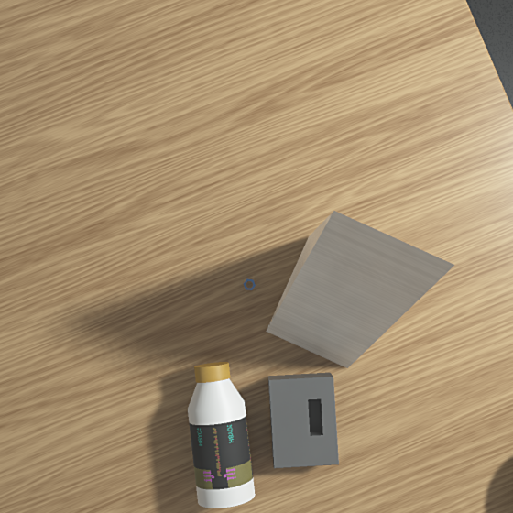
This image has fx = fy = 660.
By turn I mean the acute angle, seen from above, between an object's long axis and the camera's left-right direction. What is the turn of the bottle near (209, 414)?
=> 83°
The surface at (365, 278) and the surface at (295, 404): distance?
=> 162 millimetres
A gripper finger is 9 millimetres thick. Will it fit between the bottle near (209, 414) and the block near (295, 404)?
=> yes
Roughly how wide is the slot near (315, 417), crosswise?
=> 11 millimetres
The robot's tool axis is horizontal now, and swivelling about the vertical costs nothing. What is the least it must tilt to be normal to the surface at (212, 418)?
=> 84°
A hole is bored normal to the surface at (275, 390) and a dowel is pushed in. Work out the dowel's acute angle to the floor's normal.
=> 0°
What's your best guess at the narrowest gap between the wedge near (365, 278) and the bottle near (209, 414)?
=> 46 millimetres
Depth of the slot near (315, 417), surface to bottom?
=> 15 millimetres
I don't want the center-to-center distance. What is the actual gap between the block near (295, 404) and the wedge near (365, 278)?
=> 10 millimetres
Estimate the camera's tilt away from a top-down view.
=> 3°
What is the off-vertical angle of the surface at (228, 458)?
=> 73°
